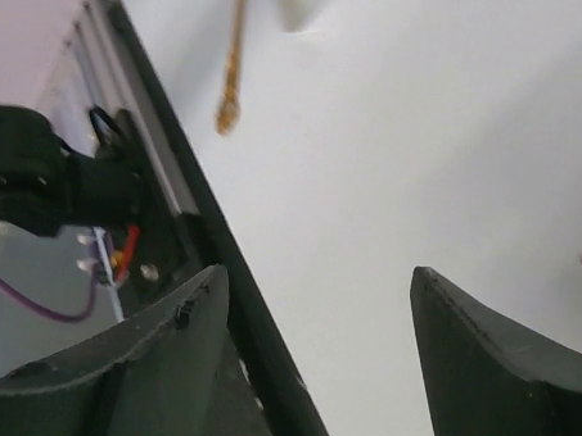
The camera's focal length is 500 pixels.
- closer: pixel (235, 431) or pixel (379, 42): Pixel (379, 42).
- range pixel (407, 67) to pixel (235, 431): 0.27 m.
- pixel (23, 216) rearward offset from pixel (199, 432): 0.27 m.
- sensor-to-pixel (407, 67) distance: 0.29 m.
- 3D dist pixel (17, 357) to pixel (379, 42): 0.62 m.
- range to pixel (501, 17): 0.25 m.
- pixel (17, 357) distance from lens: 0.67 m.
